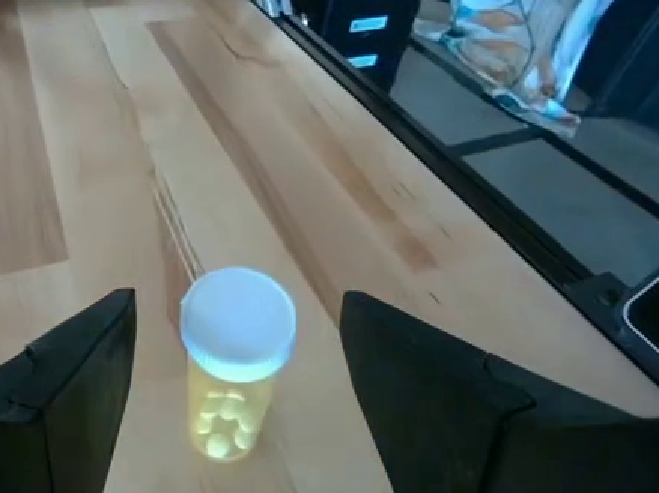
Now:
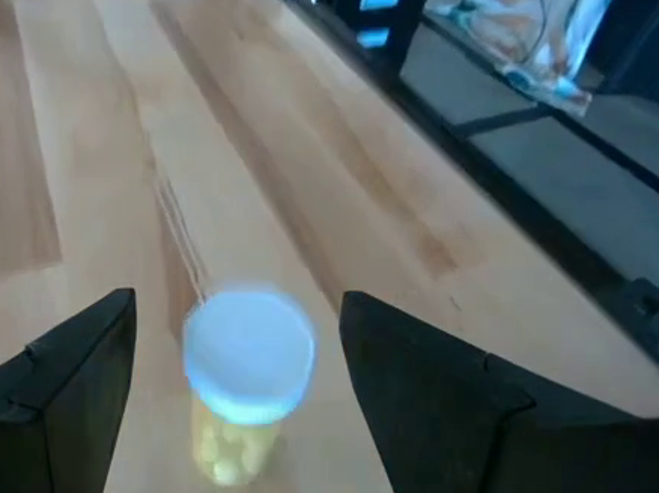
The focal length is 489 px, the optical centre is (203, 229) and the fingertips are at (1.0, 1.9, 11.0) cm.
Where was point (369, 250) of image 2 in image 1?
[354, 249]
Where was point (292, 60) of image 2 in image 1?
[285, 80]
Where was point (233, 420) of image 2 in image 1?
[226, 378]
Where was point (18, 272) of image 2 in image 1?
[27, 269]
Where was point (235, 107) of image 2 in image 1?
[230, 121]
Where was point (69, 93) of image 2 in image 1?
[74, 109]
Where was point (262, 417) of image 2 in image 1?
[252, 374]
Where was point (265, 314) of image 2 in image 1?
[254, 287]
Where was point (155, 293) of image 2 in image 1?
[155, 291]
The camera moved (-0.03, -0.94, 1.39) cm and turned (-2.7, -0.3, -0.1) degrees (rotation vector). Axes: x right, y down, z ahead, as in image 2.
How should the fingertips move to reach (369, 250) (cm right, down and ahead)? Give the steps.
Same point in image 1: (354, 249)
Lens distortion: small
Corrected for the turn = (354, 249) rotated by (2.7, 0.3, 0.1) degrees = (357, 226)
Shift in y = 226 - 250 = -24 px
Pixels from centre = 226 - 229 = -3 px
Depth = (focal length × move down - pixels from centre × move ahead) / shift = (489 × (-0.94) - (-3) × 1.39) / (-24) = (-459.66 - (-4.17)) / (-24) = -455.49 / (-24) = 19.0 cm
Right of the camera = (x - centre x) × depth / focal length = (369 - 203) × 19.0 / 489 = 6.4 cm
Down from the camera = (y - centre y) × depth / focal length = (250 - 229) × 19.0 / 489 = 0.8 cm
From the fingertips = (right, down, depth) - fingertips = (6.4, 0.8, 19.0) - (1.0, 1.9, 11.0) = (5.4, -1.1, 8.0) cm
Would closing now pinch that exact spot? no
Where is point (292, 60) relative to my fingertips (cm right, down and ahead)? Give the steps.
Same point in image 1: (285, 80)
Lens distortion: small
Corrected for the turn = (285, 80) rotated by (2.7, 0.3, 0.1) degrees = (289, 54)
Shift in y = 54 - 60 = -6 px, too small to triangulate
Estimated depth ≈ 29.3 cm
Right of the camera = (x - centre x) × depth / focal length = (292 - 203) × 29.3 / 489 = 5.3 cm
Down from the camera = (y - centre y) × depth / focal length = (60 - 229) × 29.3 / 489 = -10.1 cm
From the fingertips = (right, down, depth) - fingertips = (5.3, -10.1, 29.3) - (1.0, 1.9, 11.0) = (4.3, -12.0, 18.3) cm
Would closing now pinch that exact spot? no
